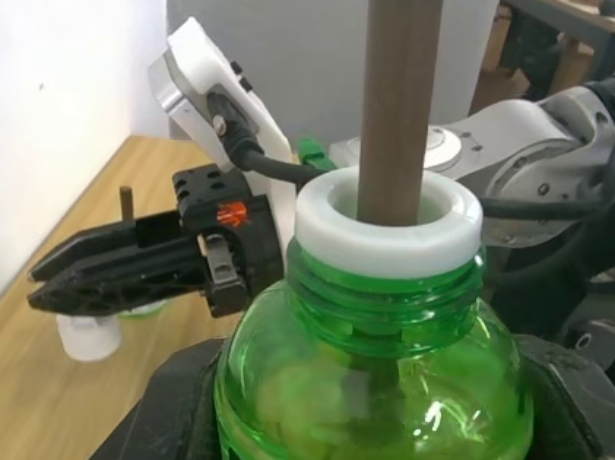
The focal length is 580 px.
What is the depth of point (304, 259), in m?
0.066
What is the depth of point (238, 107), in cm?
19.9
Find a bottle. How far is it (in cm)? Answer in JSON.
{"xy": [374, 406], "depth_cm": 6.6}
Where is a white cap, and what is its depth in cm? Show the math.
Position in the image: (88, 338)
Endpoints: (60, 337), (120, 340)
Size in the image = sqrt((120 - 60)**2 + (340 - 337)**2) = 60 px
True size ~ 2.7 cm
Distance = focal length * true size / size in the image = 580 * 2.7 / 60 = 26.1 cm
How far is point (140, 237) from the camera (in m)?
0.242
